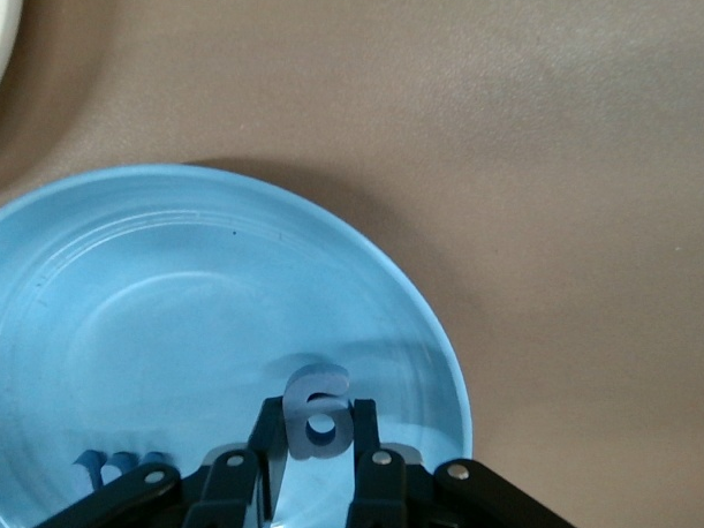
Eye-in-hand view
Looking at point (180,194) and point (160,480), the one further back is point (180,194).
Looking at point (325,443) and point (499,470), the one further back is point (499,470).
The scene depth at the blue plate located at (116,284) is 164 millimeters.
The camera sees point (189,404) at a depth of 177 millimeters.
The segment joining point (180,194) and the blue plate located at (116,284) has a length of 48 millimeters.
